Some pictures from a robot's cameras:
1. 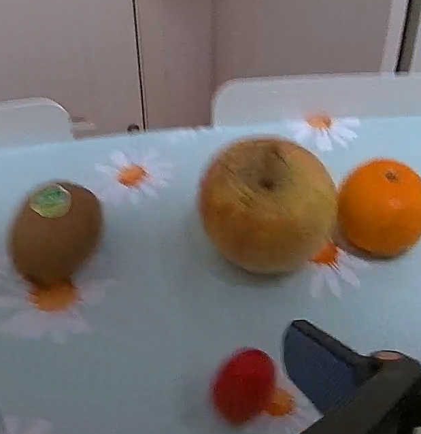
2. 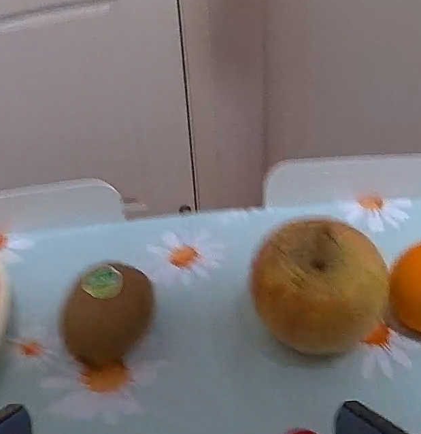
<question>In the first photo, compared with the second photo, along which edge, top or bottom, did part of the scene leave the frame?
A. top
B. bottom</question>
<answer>A. top</answer>
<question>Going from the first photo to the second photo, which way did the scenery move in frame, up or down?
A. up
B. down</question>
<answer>B. down</answer>
